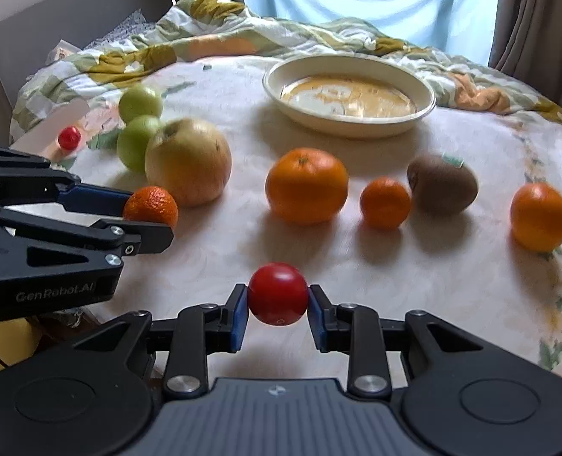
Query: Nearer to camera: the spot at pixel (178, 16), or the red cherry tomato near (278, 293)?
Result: The red cherry tomato near (278, 293).
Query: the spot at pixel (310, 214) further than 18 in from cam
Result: No.
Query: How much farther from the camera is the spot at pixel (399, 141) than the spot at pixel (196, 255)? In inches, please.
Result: Approx. 3.2 in.
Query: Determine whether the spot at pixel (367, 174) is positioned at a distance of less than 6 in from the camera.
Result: No.
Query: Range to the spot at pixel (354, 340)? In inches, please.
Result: Approx. 3.1 in.
